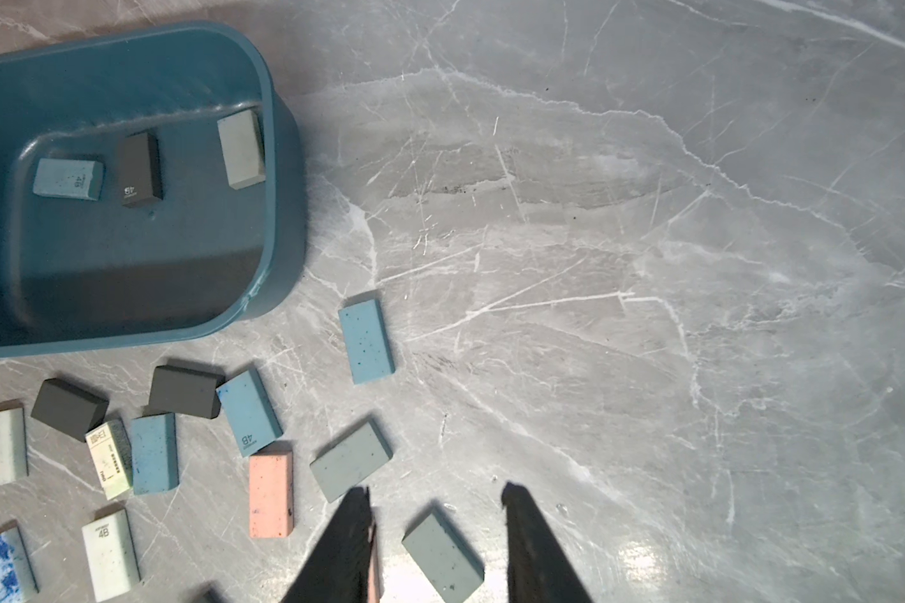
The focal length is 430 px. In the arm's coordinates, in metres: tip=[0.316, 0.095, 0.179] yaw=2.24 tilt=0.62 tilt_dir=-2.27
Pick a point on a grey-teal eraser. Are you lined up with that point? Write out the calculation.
Grey-teal eraser: at (436, 547)
Where the gripper would land, going straight down: (479, 397)
Error right in the picture ≈ -0.024 m
Error up in the picture ≈ -0.078 m
Picture right, in the arm's axes = (cos(yaw), sin(yaw)) = (cos(2.24), sin(2.24)) = (-0.620, 0.784)
Picture up, in the arm's axes = (-sin(yaw), cos(yaw)) = (-0.784, -0.620)
Move = error right · picture right + error up · picture up = -0.024 · (-0.620, 0.784) + (-0.078) · (-0.784, -0.620) = (0.076, 0.030) m
Goal = tip + move = (0.316, 0.095) + (0.076, 0.030) = (0.392, 0.125) m
Distance to move = √(0.076² + 0.030²) = 0.082 m
Lined up (within 0.02 m)? 0.082 ≥ 0.02, so no
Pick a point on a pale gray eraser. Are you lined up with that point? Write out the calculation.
Pale gray eraser: at (236, 127)
Where the gripper would land, going straight down: (479, 397)
Error right in the picture ≈ -0.159 m
Error up in the picture ≈ 0.162 m
Picture right, in the arm's axes = (cos(yaw), sin(yaw)) = (cos(2.24), sin(2.24)) = (-0.620, 0.784)
Picture up, in the arm's axes = (-sin(yaw), cos(yaw)) = (-0.784, -0.620)
Move = error right · picture right + error up · picture up = -0.159 · (-0.620, 0.784) + 0.162 · (-0.784, -0.620) = (-0.028, -0.225) m
Goal = tip + move = (0.316, 0.095) + (-0.028, -0.225) = (0.288, -0.130) m
Distance to move = √((-0.028)² + (-0.225)²) = 0.227 m
Lined up (within 0.02 m)? 0.227 ≥ 0.02, so no
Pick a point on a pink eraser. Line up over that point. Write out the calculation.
Pink eraser: at (270, 489)
Where the gripper would land, going straight down: (479, 397)
Error right in the picture ≈ -0.126 m
Error up in the picture ≈ -0.052 m
Picture right, in the arm's axes = (cos(yaw), sin(yaw)) = (cos(2.24), sin(2.24)) = (-0.620, 0.784)
Picture up, in the arm's axes = (-sin(yaw), cos(yaw)) = (-0.784, -0.620)
Move = error right · picture right + error up · picture up = -0.126 · (-0.620, 0.784) + (-0.052) · (-0.784, -0.620) = (0.119, -0.067) m
Goal = tip + move = (0.316, 0.095) + (0.119, -0.067) = (0.435, 0.028) m
Distance to move = √(0.119² + (-0.067)²) = 0.137 m
Lined up already (within 0.02 m)? 0.137 ≥ 0.02, so no
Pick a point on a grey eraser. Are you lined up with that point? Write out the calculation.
Grey eraser: at (360, 454)
Where the gripper would land, going straight down: (479, 397)
Error right in the picture ≈ -0.071 m
Error up in the picture ≈ -0.032 m
Picture right, in the arm's axes = (cos(yaw), sin(yaw)) = (cos(2.24), sin(2.24)) = (-0.620, 0.784)
Picture up, in the arm's axes = (-sin(yaw), cos(yaw)) = (-0.784, -0.620)
Move = error right · picture right + error up · picture up = -0.071 · (-0.620, 0.784) + (-0.032) · (-0.784, -0.620) = (0.069, -0.036) m
Goal = tip + move = (0.316, 0.095) + (0.069, -0.036) = (0.385, 0.059) m
Distance to move = √(0.069² + (-0.036)²) = 0.078 m
Lined up (within 0.02 m)? 0.078 ≥ 0.02, so no
